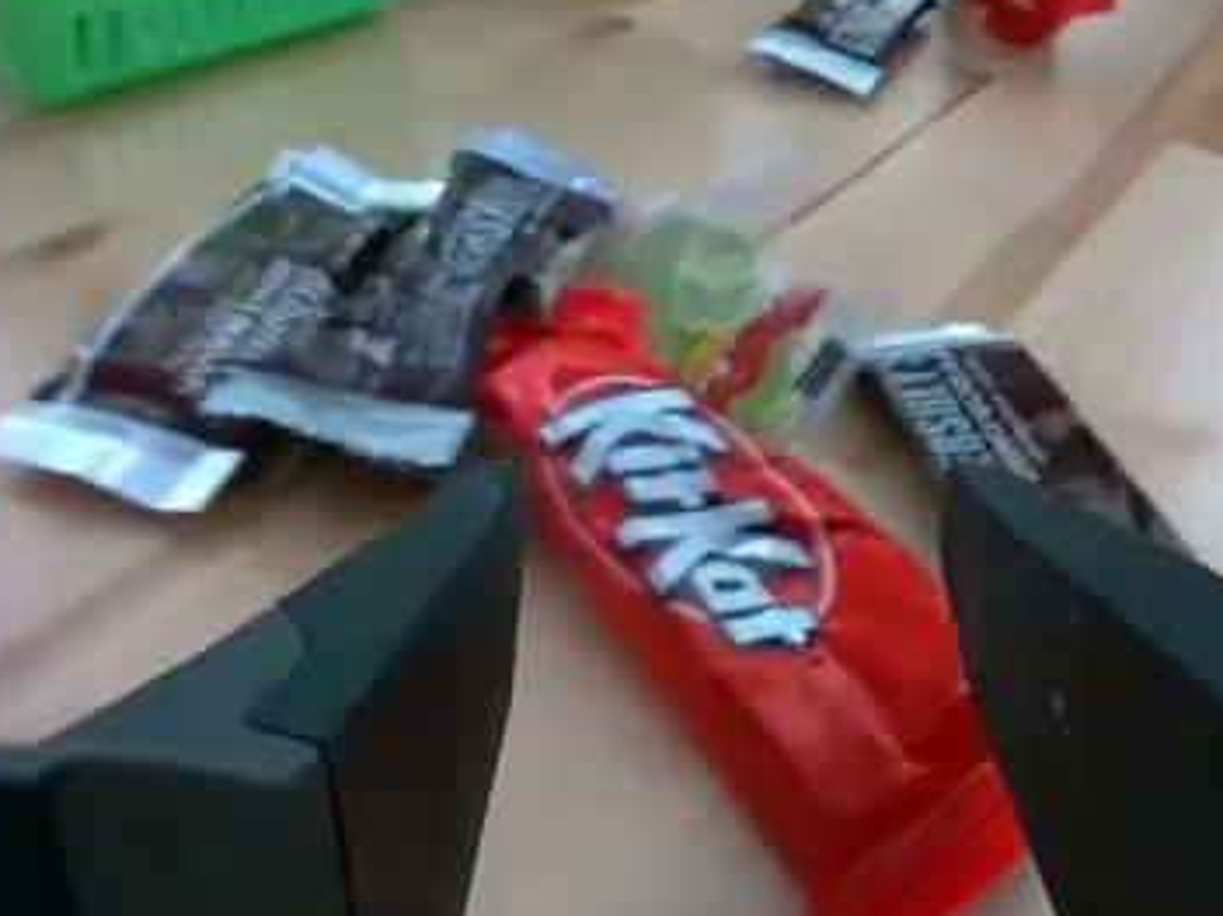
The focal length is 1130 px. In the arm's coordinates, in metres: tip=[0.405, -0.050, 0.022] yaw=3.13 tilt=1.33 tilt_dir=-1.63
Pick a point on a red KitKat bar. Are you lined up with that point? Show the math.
Red KitKat bar: at (736, 562)
Where the gripper would land if lowered straight down: (704, 625)
Error right in the picture: about 0.003 m
Error up in the picture: about 0.008 m
Picture right, in the arm's axes = (cos(yaw), sin(yaw)) = (cos(3.13), sin(3.13)) = (-1.000, 0.012)
Picture up, in the arm's axes = (-sin(yaw), cos(yaw)) = (-0.012, -1.000)
Move = error right * picture right + error up * picture up = 0.003 * (-1.000, 0.012) + 0.008 * (-0.012, -1.000) = (-0.003, -0.008) m
New position = tip + move = (0.405, -0.050) + (-0.003, -0.008) = (0.402, -0.058) m
Distance to move = sqrt((-0.003)^2 + (-0.008)^2) = 0.009 m
Lined up (within 0.02 m)? 0.009 < 0.02, so yes
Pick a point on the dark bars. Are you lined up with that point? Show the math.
Dark bars: at (329, 311)
Where the gripper would land if lowered straight down: (704, 625)
Error right in the picture: about -0.051 m
Error up in the picture: about 0.051 m
Picture right, in the arm's axes = (cos(yaw), sin(yaw)) = (cos(3.13), sin(3.13)) = (-1.000, 0.012)
Picture up, in the arm's axes = (-sin(yaw), cos(yaw)) = (-0.012, -1.000)
Move = error right * picture right + error up * picture up = -0.051 * (-1.000, 0.012) + 0.051 * (-0.012, -1.000) = (0.050, -0.052) m
New position = tip + move = (0.405, -0.050) + (0.050, -0.052) = (0.455, -0.102) m
Distance to move = sqrt(0.050^2 + (-0.052)^2) = 0.072 m
Lined up (within 0.02 m)? 0.072 >= 0.02, so no
